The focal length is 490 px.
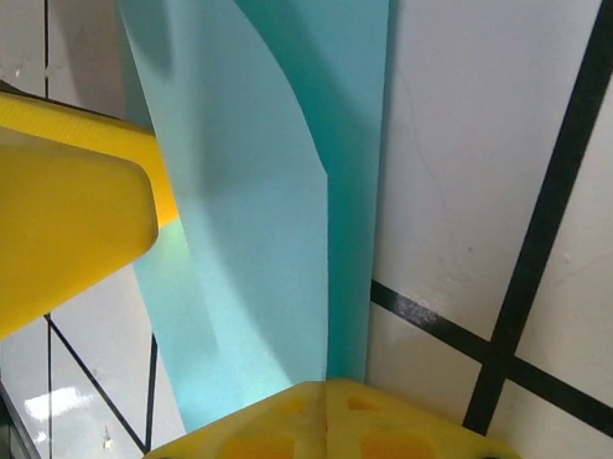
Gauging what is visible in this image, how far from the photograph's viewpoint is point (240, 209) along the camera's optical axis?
0.102 m

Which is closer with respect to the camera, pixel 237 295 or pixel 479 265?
pixel 479 265

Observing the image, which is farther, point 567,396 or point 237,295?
point 237,295

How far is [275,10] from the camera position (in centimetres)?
9.2

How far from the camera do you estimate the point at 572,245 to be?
63mm

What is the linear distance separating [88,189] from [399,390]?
0.203ft

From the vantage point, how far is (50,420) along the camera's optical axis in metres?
0.254

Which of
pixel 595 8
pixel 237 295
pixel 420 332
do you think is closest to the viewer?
pixel 595 8

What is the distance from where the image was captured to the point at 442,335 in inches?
3.11

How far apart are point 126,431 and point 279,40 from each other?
0.153 meters

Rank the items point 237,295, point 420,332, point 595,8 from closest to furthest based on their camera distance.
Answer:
point 595,8
point 420,332
point 237,295

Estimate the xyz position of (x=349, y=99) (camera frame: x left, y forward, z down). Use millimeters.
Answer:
(-8, 85, -23)

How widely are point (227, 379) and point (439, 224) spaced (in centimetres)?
7.0

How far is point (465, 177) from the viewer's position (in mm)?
73

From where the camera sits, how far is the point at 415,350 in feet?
0.274

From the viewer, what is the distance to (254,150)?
9.6 cm

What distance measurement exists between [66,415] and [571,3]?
254 mm

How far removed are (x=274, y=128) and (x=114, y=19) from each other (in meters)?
0.088

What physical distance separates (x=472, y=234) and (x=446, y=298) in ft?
0.038

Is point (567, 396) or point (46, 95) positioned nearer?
point (567, 396)

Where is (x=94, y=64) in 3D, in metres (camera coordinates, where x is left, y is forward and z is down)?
(0.070, 0.162, -0.055)

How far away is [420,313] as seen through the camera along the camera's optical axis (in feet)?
0.268

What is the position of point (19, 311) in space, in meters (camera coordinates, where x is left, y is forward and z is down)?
(0.040, 0.069, 0.011)
